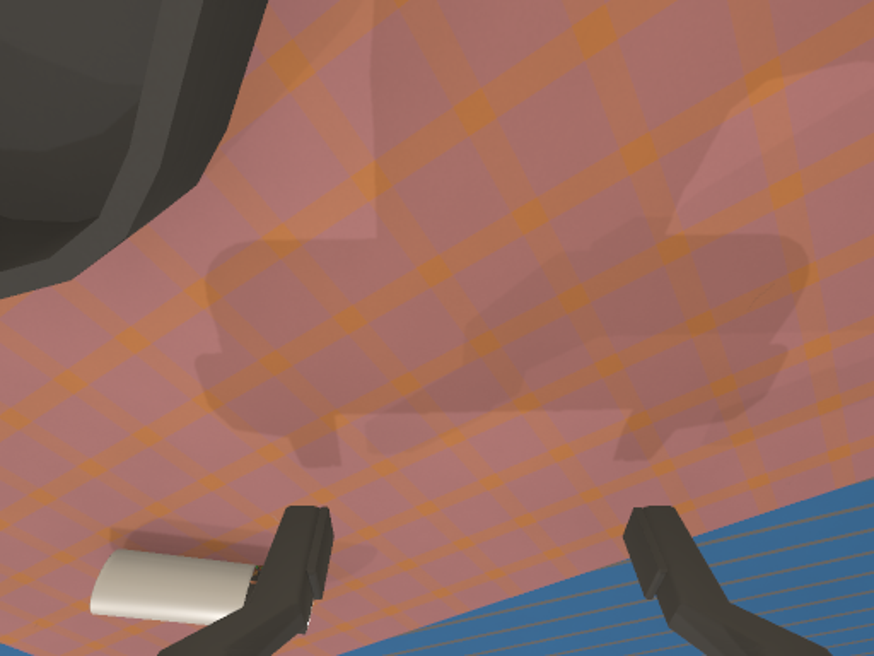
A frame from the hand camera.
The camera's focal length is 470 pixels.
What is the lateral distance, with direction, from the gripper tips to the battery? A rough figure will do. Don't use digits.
nine centimetres to the left

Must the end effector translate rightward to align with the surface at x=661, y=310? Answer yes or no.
yes

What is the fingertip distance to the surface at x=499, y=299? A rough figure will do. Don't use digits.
six centimetres

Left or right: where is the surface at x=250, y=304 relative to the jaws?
left

